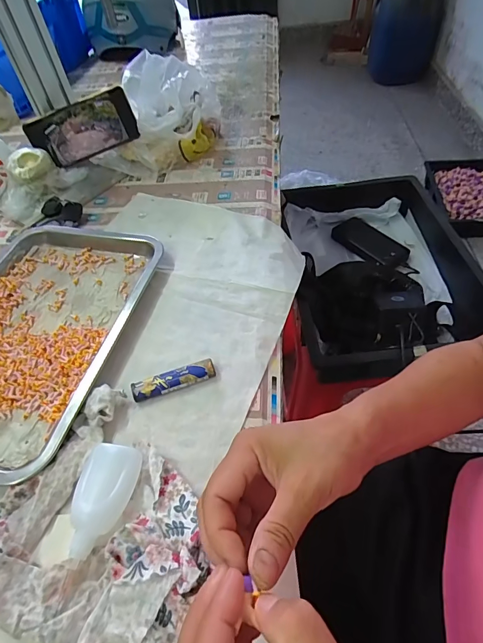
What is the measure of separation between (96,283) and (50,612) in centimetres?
32.6

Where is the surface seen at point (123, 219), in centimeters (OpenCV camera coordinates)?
(-16.8, -14.6, 54.3)

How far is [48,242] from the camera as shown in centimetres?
51.6

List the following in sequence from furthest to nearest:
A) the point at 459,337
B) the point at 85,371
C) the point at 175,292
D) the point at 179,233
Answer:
the point at 459,337, the point at 179,233, the point at 175,292, the point at 85,371

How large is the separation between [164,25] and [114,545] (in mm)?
1157

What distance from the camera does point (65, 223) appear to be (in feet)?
1.749

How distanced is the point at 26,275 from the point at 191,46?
86.2 cm

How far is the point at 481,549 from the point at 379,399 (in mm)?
129

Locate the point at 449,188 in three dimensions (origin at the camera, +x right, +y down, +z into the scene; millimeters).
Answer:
(815, -521, 1492)

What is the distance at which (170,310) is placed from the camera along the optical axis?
1.410 ft

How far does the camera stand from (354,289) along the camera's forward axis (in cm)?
66.0

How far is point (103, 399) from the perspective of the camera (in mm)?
345

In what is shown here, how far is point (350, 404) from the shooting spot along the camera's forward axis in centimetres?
28.1

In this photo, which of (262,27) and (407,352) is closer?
(407,352)

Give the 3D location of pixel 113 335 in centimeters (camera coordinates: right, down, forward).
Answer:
(-13.7, 1.5, 40.6)

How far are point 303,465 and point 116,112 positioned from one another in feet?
1.995

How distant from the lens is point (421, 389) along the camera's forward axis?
12.37 inches

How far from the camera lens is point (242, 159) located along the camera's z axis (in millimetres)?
623

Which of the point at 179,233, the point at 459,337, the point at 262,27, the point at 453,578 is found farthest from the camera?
the point at 262,27

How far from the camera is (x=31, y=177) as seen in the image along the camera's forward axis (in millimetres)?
555

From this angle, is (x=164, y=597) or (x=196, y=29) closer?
(x=164, y=597)

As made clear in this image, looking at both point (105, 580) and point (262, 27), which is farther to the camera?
point (262, 27)

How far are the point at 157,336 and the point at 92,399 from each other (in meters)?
0.093
